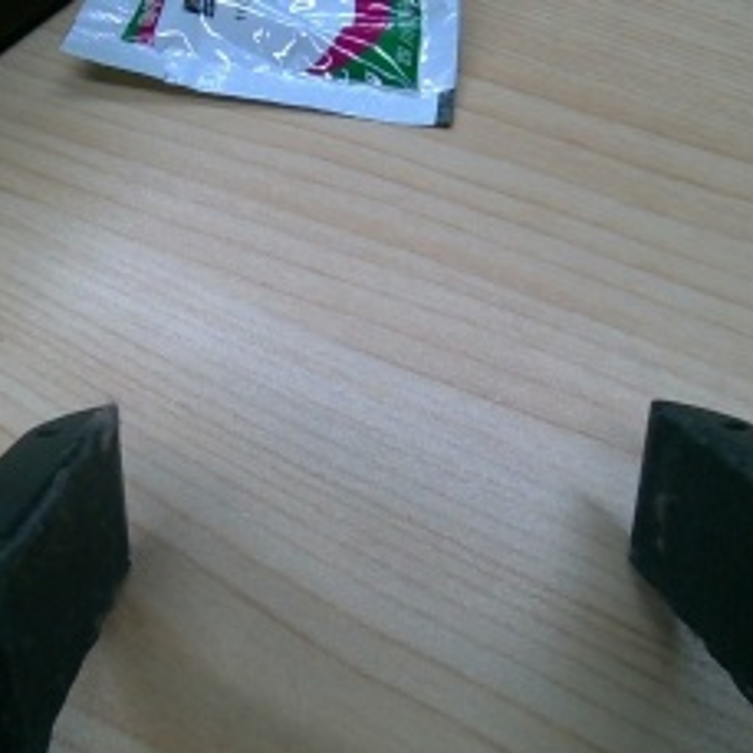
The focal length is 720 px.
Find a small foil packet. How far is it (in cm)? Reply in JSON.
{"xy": [340, 57], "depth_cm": 15.2}
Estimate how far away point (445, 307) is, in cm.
12.6
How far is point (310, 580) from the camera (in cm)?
10.2
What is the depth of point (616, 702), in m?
0.094
